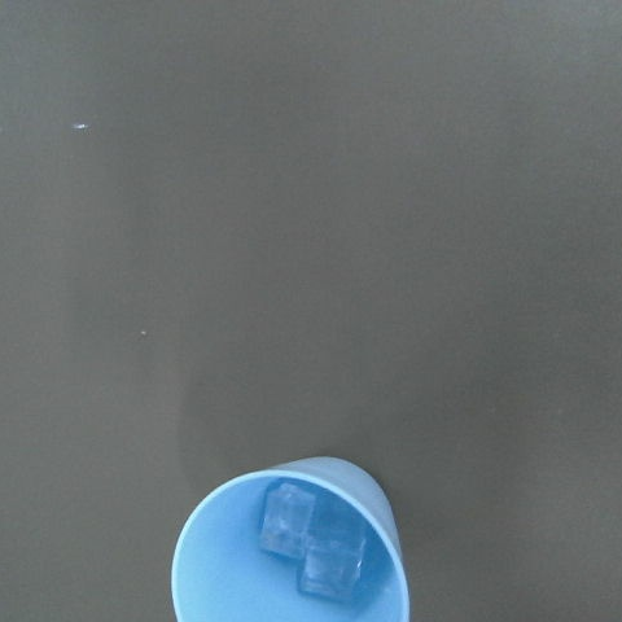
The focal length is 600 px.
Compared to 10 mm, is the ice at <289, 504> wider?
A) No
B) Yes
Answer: B
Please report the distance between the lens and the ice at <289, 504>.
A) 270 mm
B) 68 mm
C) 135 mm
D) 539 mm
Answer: A
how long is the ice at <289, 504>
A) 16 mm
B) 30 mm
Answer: B
